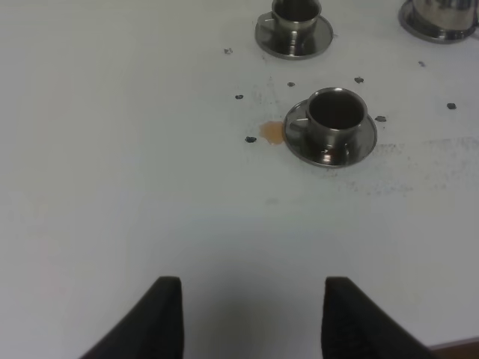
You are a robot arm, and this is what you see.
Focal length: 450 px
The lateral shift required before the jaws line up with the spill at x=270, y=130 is 26 millimetres to the right.
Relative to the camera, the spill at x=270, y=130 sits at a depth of 463 millimetres.
